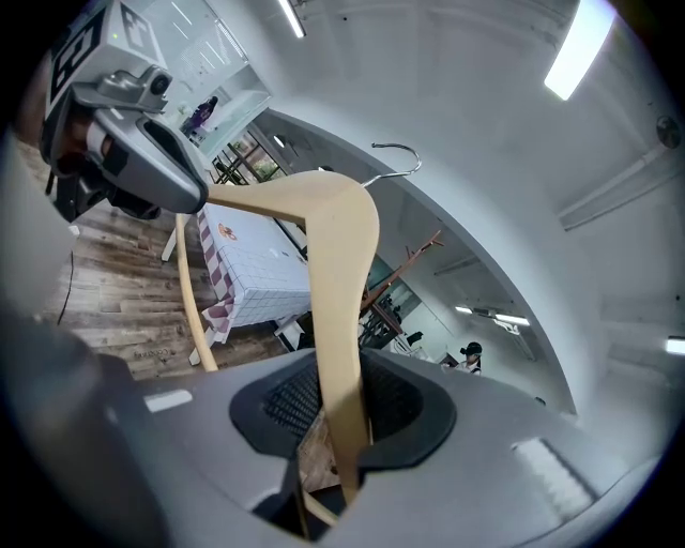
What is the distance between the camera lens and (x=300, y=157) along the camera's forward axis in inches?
212.82

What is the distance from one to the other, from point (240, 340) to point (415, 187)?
2.194m

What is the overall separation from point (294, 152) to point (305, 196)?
7015mm

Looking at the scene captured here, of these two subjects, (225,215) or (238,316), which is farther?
(225,215)

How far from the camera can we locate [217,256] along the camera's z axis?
1.993ft

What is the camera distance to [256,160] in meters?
5.503

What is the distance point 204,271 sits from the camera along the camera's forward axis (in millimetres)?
1309

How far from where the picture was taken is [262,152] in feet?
17.648

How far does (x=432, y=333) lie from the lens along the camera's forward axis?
582.1cm

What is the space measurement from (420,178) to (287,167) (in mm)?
6327

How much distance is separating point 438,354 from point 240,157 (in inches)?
340.63

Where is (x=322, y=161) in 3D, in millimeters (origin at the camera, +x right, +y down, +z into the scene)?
(-800, -3909, 5059)

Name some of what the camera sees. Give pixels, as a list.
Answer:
- hanger (343, 267)

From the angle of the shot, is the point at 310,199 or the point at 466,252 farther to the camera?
the point at 466,252

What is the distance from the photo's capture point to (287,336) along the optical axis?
159.3 cm

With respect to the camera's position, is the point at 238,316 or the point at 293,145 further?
the point at 293,145

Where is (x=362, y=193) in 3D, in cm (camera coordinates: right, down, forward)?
(1.3, -5.9, 11.5)

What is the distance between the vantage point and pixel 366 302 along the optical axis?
108.2 centimetres
